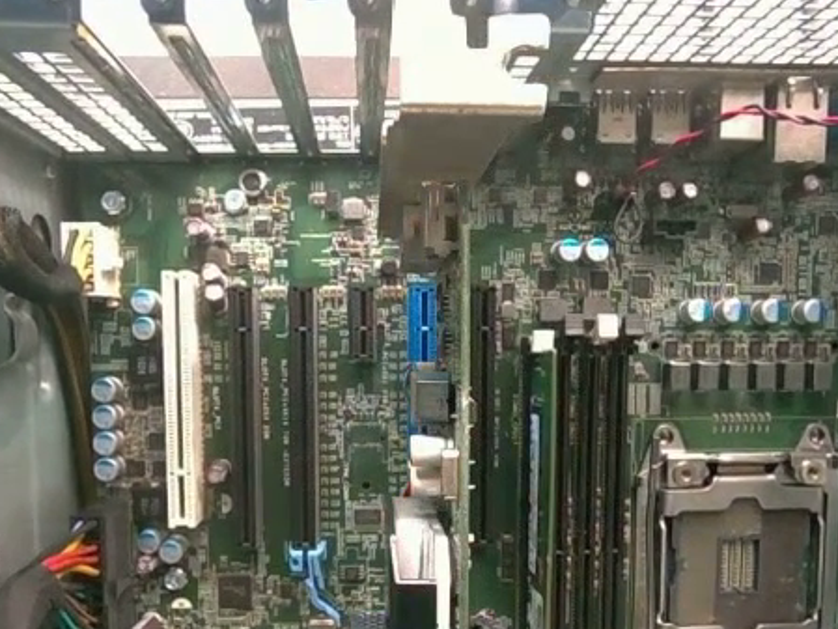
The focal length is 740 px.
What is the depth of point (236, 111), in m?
0.20
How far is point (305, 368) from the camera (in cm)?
25.3
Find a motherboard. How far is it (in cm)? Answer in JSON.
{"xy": [680, 394], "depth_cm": 26.2}
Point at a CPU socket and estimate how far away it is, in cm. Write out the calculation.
Position in the image: (738, 529)
Opposite edges: (635, 560), (837, 560)
Apparent size = 837 - 635 = 202 px
Real size ≈ 7.6 cm
Depth = focal length · real size / apparent size = 740 · 7.6 / 202 = 27.8 cm
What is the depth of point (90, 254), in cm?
22.9
